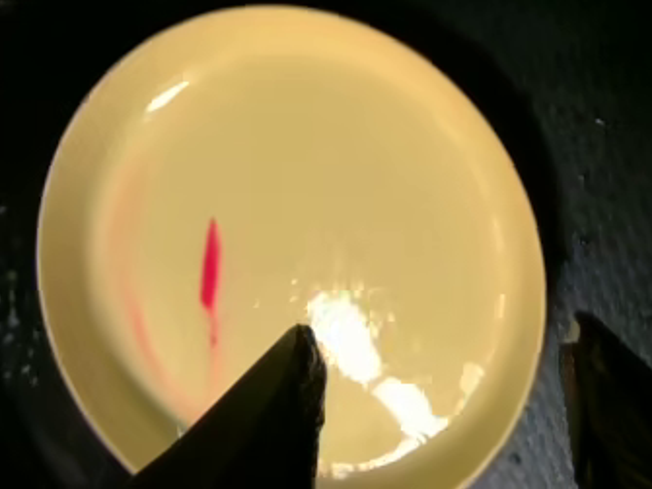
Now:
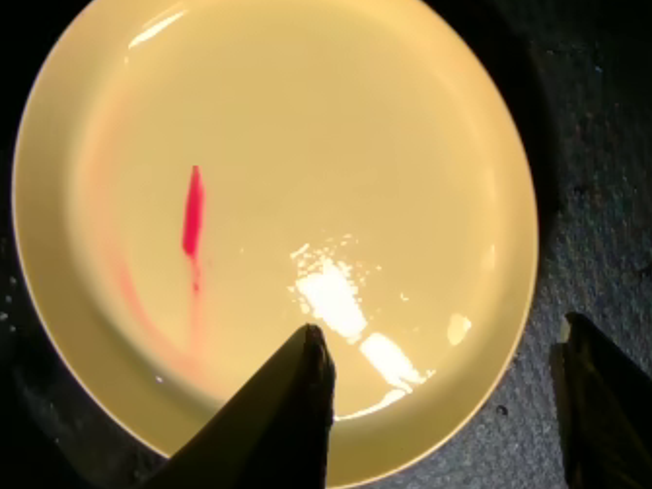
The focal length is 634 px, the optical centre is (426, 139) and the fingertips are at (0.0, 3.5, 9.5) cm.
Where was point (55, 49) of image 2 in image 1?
[78, 112]
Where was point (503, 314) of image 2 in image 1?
[514, 363]
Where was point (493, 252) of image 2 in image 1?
[503, 301]
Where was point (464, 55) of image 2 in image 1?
[469, 111]
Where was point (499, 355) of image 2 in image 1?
[511, 403]
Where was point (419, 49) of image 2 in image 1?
[425, 106]
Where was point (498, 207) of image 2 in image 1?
[507, 257]
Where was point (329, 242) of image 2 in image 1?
[343, 292]
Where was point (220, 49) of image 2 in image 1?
[234, 109]
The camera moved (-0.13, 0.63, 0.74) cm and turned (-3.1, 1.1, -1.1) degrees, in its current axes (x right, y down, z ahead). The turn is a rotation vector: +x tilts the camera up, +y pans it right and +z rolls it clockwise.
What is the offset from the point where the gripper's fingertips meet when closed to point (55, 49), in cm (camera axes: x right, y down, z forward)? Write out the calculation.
Same point in image 1: (78, 112)
Lens distortion: small
Corrected for the turn = (78, 112) rotated by (3.1, -1.1, 1.1) degrees = (61, 70)
Shift in y = 70 - 49 = 21 px
Pixels from centre = 70 - 139 = -69 px
Depth = (focal length · move down - pixels from centre · move ahead) / shift = (634 · 0.63 - (-69) · 0.74) / 21 = (399.42 - (-51.06)) / 21 = 450.48 / 21 = 21.5 cm
Right of the camera ≈ -12.8 cm
Down from the camera ≈ -3.1 cm
Offset = (right, down, depth) - fingertips = (-12.8, -3.1, 21.5) - (0.0, 3.5, 9.5) = (-12.8, -6.6, 12.0) cm
Between the fingers? no
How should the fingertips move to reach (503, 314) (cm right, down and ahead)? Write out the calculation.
Same point in image 1: (514, 363)
Lens distortion: small, but the shift is too small to rely on once the turn is undone
Depth by eye ≈ 20.1 cm
Right of the camera = (x - centre x) · depth / focal length = (503 - 426) · 20.1 / 634 = 2.4 cm
Down from the camera = (y - centre y) · depth / focal length = (314 - 139) · 20.1 / 634 = 5.5 cm
Offset = (right, down, depth) - fingertips = (2.4, 5.5, 20.1) - (0.0, 3.5, 9.5) = (2.4, 2.0, 10.6) cm
Between the fingers? no
